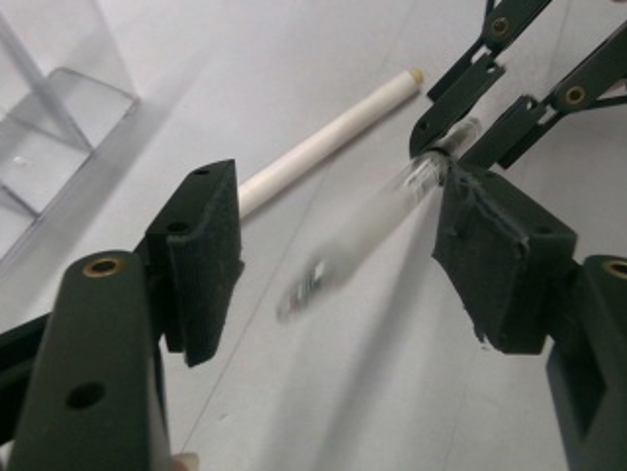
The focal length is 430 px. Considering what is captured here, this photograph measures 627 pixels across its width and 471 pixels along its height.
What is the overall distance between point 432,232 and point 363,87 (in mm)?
96

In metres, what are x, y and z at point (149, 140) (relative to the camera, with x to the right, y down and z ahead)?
(-0.085, -0.050, 0.221)

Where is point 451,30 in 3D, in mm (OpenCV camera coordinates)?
(87, -128, 266)

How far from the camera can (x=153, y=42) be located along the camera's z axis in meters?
0.253

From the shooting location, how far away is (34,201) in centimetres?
20.1

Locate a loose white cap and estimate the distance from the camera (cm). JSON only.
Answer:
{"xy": [328, 148], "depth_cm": 21.4}

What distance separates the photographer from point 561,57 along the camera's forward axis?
10.15 inches

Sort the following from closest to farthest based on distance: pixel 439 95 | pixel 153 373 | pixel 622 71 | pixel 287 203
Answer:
pixel 153 373 → pixel 622 71 → pixel 439 95 → pixel 287 203

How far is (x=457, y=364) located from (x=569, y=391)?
108 millimetres

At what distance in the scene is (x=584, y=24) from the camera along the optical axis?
27.2cm

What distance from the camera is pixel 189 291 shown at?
0.273 ft

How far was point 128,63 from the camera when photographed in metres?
0.244

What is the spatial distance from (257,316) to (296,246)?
3.7cm

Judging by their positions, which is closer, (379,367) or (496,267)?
(496,267)

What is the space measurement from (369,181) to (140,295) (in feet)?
0.522

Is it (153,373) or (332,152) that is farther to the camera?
(332,152)

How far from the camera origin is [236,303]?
0.605 feet

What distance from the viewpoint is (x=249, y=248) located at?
196 millimetres
